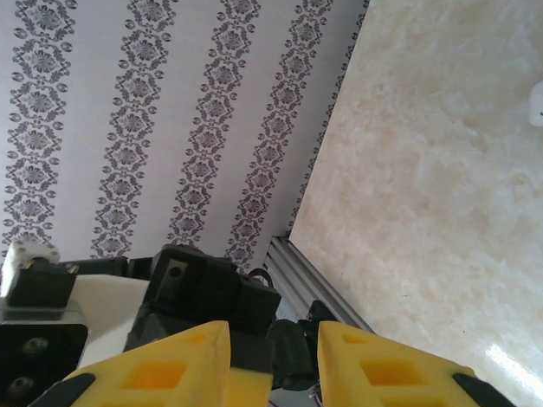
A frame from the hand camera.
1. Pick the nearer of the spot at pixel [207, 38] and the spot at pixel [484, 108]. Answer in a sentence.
That's the spot at pixel [484, 108].
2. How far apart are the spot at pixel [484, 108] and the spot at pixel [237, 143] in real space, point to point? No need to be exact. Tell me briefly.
Estimated: 42 centimeters.
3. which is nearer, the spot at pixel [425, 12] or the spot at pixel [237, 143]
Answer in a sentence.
That's the spot at pixel [425, 12].
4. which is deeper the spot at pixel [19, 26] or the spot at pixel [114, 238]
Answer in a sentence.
The spot at pixel [114, 238] is further.
